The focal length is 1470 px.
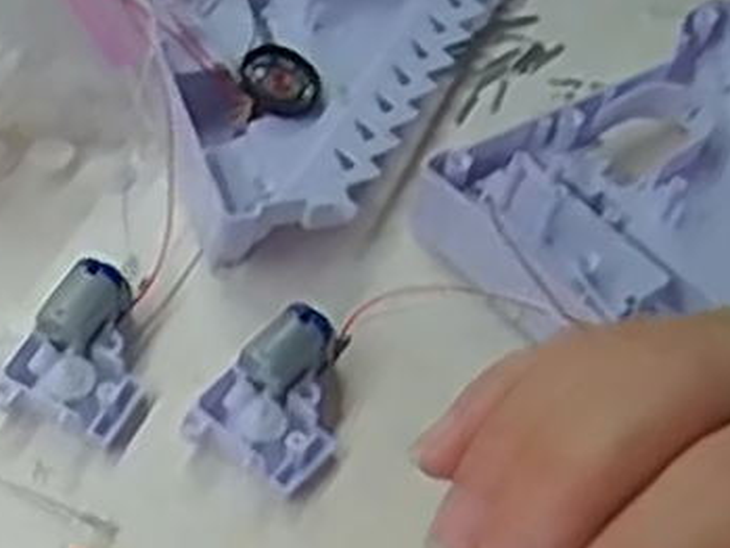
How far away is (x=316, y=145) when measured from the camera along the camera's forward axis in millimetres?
453

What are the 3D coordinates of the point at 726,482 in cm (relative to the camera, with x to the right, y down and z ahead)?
(4.9, 2.9, 21.1)

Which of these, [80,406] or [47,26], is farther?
[47,26]

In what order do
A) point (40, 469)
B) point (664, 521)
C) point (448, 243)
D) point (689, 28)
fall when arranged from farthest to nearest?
point (689, 28) → point (448, 243) → point (40, 469) → point (664, 521)

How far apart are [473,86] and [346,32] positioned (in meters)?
0.05

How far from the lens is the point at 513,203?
0.44m

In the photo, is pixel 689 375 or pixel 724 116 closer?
pixel 689 375

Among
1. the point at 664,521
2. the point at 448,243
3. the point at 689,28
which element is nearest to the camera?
the point at 664,521

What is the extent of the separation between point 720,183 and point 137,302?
183mm

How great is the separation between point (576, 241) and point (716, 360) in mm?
210

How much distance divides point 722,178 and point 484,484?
0.26 metres

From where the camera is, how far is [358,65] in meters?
0.48

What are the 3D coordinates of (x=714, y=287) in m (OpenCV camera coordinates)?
(0.100, 0.004, 0.440)

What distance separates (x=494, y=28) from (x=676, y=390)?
0.31 meters

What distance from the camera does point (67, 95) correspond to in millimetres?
462

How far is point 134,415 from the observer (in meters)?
0.41

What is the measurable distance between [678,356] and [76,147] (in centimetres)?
27.7

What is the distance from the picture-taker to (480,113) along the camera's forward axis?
1.612 ft

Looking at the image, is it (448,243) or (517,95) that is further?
(517,95)

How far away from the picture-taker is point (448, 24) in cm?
50.0

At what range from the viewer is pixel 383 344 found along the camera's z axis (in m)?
0.43

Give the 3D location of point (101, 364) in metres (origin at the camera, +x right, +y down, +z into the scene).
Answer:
(-0.074, 0.026, 0.409)

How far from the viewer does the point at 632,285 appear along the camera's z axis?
1.411 feet
